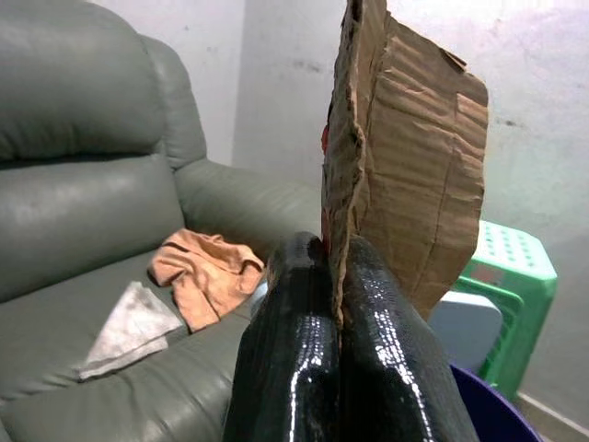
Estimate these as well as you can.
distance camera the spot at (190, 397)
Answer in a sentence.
The depth of the spot at (190, 397) is 0.564 meters.

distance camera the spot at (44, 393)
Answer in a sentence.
The depth of the spot at (44, 393) is 0.536 meters.

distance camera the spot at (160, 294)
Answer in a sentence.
The depth of the spot at (160, 294) is 0.787 meters.

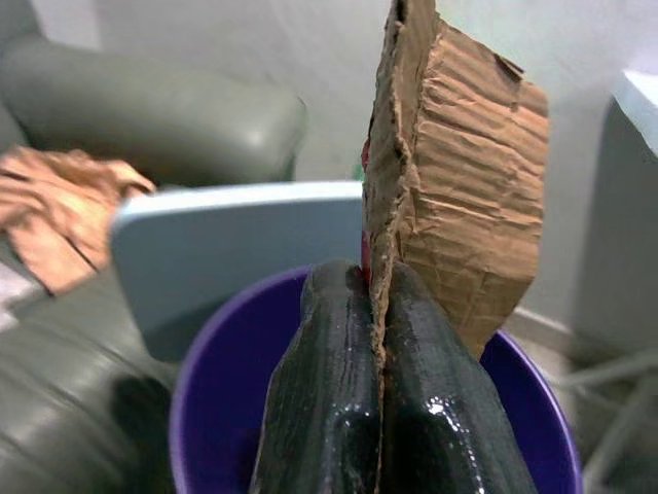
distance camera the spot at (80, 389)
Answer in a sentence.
The depth of the spot at (80, 389) is 0.419 meters.

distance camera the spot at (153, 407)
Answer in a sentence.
The depth of the spot at (153, 407) is 0.450 meters.

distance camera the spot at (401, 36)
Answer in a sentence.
The depth of the spot at (401, 36) is 0.080 meters.

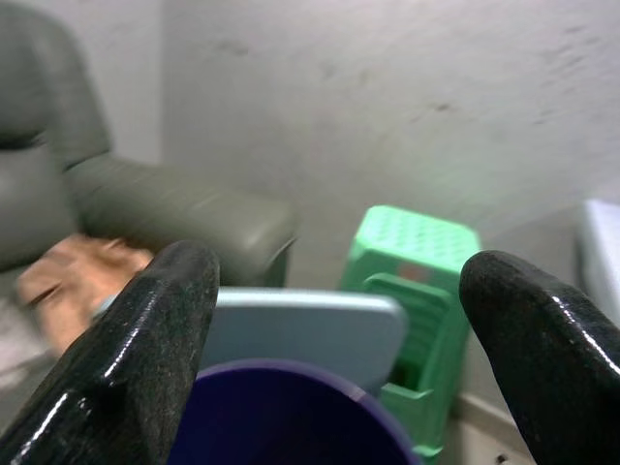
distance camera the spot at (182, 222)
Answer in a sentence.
The depth of the spot at (182, 222) is 0.833 meters.

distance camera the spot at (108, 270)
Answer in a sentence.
The depth of the spot at (108, 270) is 0.788 meters.

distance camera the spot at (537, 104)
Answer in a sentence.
The depth of the spot at (537, 104) is 0.869 meters.

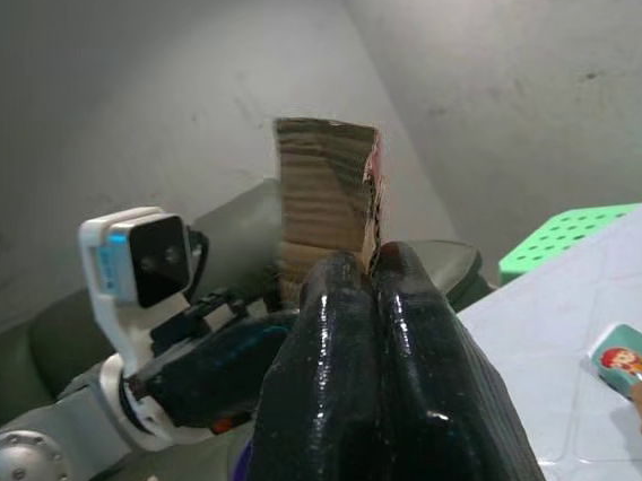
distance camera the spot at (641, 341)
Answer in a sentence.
The depth of the spot at (641, 341) is 0.345 meters.

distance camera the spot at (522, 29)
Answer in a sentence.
The depth of the spot at (522, 29) is 1.048 meters.

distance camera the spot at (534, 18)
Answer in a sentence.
The depth of the spot at (534, 18) is 1.000 meters.

